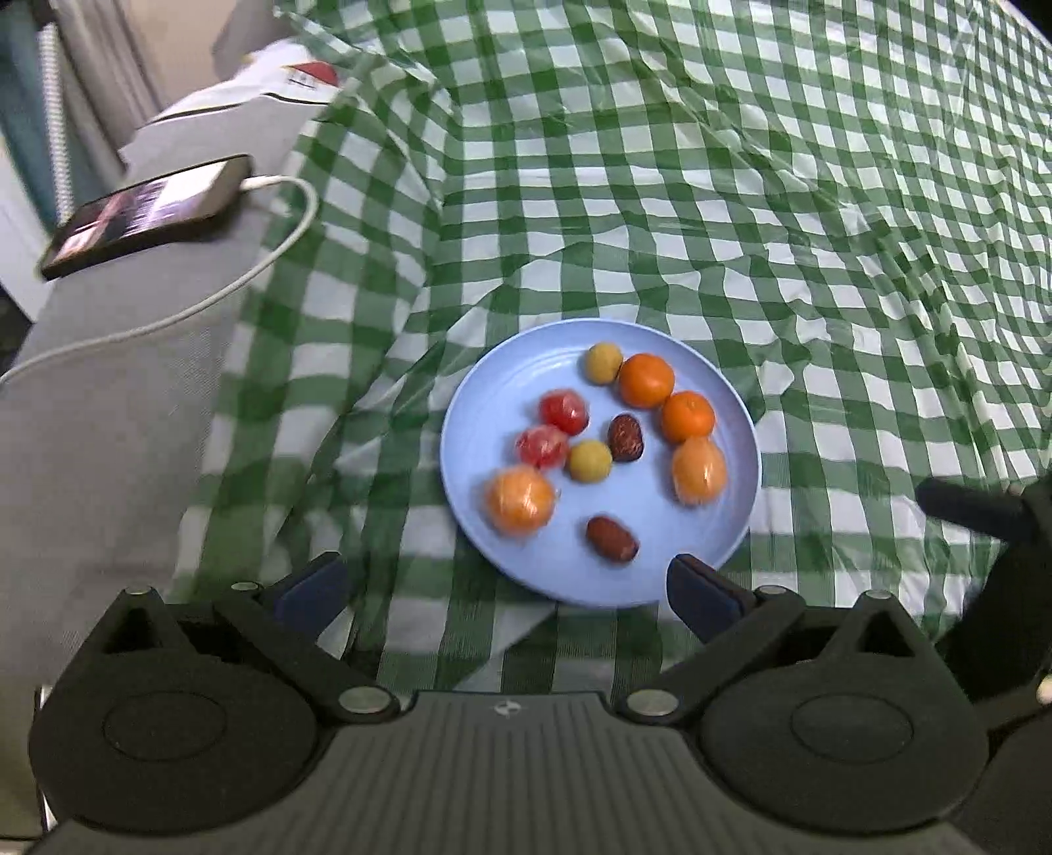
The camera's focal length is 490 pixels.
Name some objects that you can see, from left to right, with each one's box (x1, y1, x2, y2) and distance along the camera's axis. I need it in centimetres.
- smartphone: [39, 155, 252, 280], 21.6 cm
- green checkered tablecloth: [174, 0, 1052, 693], 40.2 cm
- blue plate: [439, 319, 760, 607], 32.3 cm
- orange fruit: [485, 465, 556, 537], 26.2 cm
- red fruit: [515, 424, 569, 469], 28.6 cm
- red fruit: [539, 389, 589, 436], 29.8 cm
- green olive: [567, 440, 613, 483], 28.7 cm
- brown date: [586, 515, 638, 564], 26.6 cm
- brown date: [608, 413, 644, 462], 29.8 cm
- orange fruit: [618, 353, 675, 409], 31.0 cm
- orange fruit: [661, 391, 715, 445], 29.6 cm
- orange fruit: [671, 436, 727, 505], 27.4 cm

